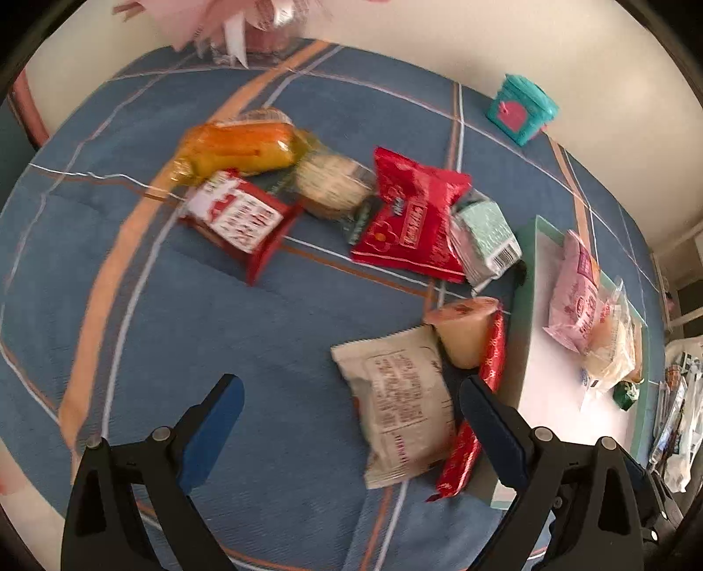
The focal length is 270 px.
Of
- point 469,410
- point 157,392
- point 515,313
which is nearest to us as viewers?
point 469,410

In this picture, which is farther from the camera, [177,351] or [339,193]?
[339,193]

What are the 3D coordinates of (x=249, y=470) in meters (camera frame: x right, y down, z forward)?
(-0.058, 0.096, 0.125)

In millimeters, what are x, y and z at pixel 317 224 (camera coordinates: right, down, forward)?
(-23, -53, 178)

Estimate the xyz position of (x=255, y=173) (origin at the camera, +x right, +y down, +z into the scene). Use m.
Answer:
(-0.070, -0.094, 0.174)

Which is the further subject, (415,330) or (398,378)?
(415,330)

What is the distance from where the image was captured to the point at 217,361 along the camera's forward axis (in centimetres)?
14.0

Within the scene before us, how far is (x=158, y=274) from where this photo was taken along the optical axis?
5.75 inches

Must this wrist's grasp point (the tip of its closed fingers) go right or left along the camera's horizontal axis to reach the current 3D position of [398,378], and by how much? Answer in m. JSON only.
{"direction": "right", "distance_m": 0.026}

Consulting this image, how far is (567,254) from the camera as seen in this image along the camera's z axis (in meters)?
0.182

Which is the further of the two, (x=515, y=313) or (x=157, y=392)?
(x=515, y=313)

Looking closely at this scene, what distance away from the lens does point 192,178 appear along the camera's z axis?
6.21 inches

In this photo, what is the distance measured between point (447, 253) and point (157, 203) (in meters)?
0.214

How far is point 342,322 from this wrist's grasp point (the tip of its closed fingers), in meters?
0.039

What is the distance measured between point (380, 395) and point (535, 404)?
0.455ft

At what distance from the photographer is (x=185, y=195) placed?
166 mm

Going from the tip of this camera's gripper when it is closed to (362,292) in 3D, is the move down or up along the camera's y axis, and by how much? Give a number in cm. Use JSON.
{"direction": "up", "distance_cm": 4.1}

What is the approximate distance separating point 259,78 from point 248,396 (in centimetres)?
33.2

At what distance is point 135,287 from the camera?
0.459ft

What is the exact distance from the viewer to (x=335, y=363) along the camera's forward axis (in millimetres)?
153

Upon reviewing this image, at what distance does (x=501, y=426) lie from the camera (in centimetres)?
7.2

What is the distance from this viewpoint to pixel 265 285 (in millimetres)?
159

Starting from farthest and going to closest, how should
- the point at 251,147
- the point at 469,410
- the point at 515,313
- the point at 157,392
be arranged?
1. the point at 515,313
2. the point at 251,147
3. the point at 157,392
4. the point at 469,410

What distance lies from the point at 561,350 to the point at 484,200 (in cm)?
14.9

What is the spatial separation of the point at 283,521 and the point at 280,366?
9.8 centimetres

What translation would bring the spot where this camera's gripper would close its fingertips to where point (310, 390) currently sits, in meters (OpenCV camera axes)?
(-0.023, 0.015, 0.016)

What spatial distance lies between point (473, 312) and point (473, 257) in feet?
0.134
